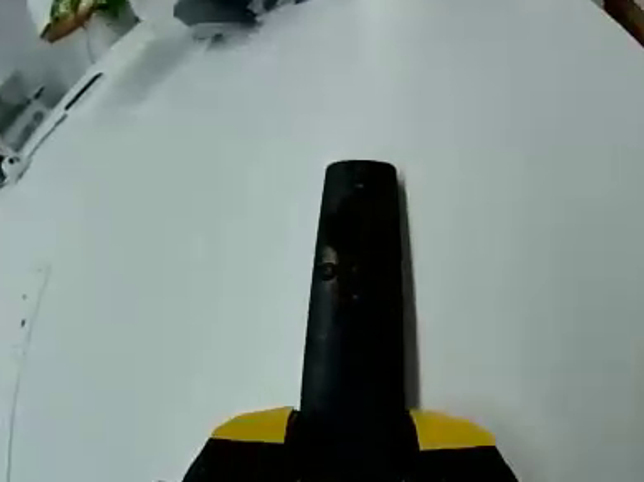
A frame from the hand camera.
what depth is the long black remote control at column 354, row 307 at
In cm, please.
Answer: About 13 cm.
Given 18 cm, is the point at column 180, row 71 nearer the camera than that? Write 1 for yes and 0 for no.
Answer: 0
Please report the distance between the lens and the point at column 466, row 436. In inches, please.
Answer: Roughly 3 in.
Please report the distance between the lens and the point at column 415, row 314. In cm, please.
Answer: About 14 cm from the camera.
